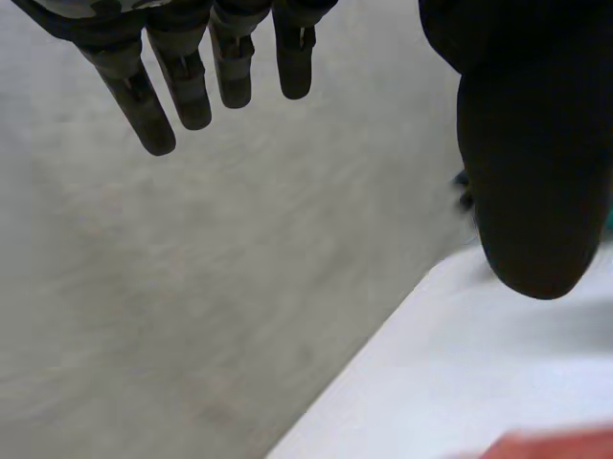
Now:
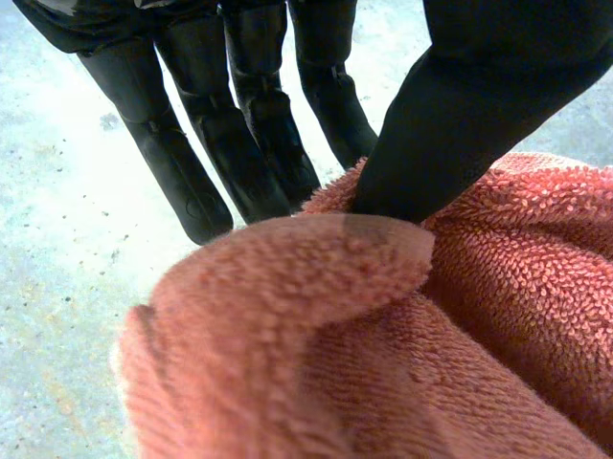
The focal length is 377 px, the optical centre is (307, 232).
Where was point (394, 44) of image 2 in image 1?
out of view
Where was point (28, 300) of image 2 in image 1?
out of view
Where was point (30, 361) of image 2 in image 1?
out of view
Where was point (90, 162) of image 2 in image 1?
out of view
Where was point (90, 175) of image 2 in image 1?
out of view
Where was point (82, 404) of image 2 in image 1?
out of view
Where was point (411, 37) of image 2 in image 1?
out of view
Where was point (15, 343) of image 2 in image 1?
out of view
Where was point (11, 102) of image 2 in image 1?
out of view
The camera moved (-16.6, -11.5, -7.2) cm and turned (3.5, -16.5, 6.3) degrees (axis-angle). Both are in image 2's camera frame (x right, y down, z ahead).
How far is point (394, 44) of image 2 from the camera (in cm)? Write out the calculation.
In image 1: out of view, so can't triangulate
Depth by eye ≈ 110.9 cm
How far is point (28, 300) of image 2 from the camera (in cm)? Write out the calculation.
In image 1: out of view, so can't triangulate
Depth by eye ≈ 62.5 cm
